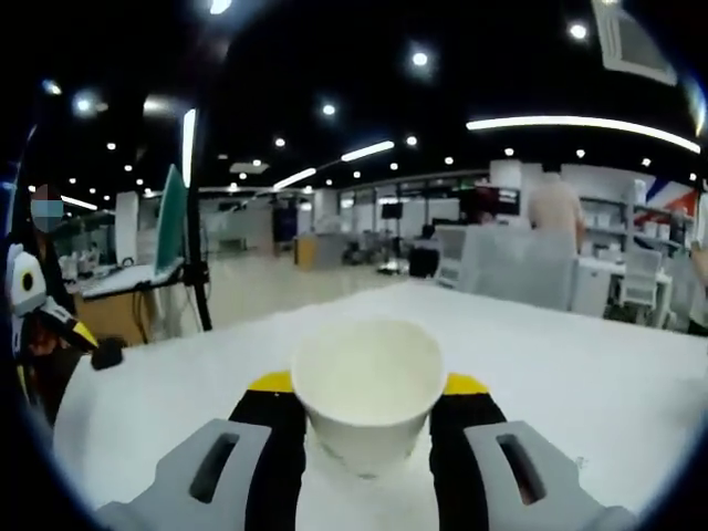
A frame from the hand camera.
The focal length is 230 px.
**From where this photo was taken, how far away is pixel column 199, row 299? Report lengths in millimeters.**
Roughly 556 millimeters.

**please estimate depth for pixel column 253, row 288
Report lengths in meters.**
That's 3.792 meters.

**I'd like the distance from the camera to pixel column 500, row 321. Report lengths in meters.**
I'd estimate 0.549 meters.

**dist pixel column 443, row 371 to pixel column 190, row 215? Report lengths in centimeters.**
I get 69.0 centimeters.

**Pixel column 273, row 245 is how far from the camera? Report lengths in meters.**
5.886 meters or so.

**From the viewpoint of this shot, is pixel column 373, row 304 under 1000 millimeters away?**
Yes.

